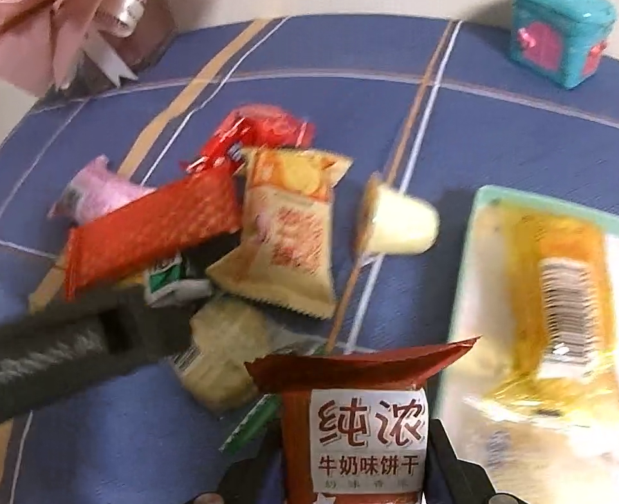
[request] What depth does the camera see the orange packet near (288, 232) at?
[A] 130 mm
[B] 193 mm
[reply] B
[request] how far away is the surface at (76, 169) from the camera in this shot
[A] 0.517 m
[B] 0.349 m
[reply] B
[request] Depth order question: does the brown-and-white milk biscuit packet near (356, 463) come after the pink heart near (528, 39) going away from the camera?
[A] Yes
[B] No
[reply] B
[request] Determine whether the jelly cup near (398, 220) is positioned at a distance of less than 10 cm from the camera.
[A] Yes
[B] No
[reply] B
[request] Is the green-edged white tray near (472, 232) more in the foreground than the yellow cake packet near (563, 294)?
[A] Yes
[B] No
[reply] B
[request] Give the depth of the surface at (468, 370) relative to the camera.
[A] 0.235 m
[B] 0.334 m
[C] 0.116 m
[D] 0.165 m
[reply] D
